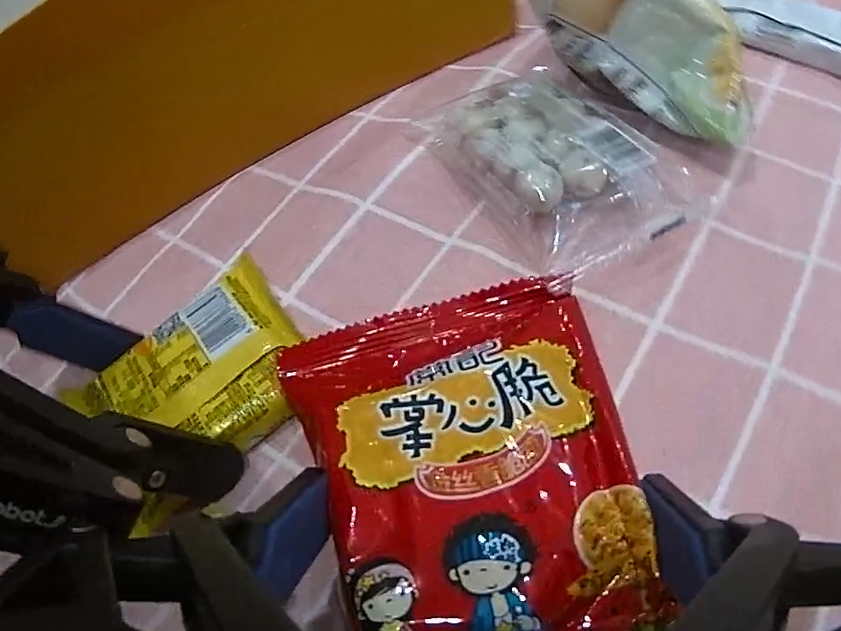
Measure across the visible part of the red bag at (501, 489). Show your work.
Actual size ≈ 6.5 cm
Opposite edges: (335, 541), (628, 451)
Size in pixels = √((628 − 335)² + (541 − 451)²) = 307 px
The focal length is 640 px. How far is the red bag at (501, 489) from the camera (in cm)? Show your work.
Distance = focal length × actual size / size in pixels = 640 × 6.5 / 307 = 13.6 cm
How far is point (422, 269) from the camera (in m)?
0.214
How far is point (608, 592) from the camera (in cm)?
11.8
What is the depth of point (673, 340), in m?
0.186
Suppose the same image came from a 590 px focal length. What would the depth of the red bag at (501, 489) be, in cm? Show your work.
Distance = focal length × actual size / size in pixels = 590 × 6.5 / 307 = 12.5 cm
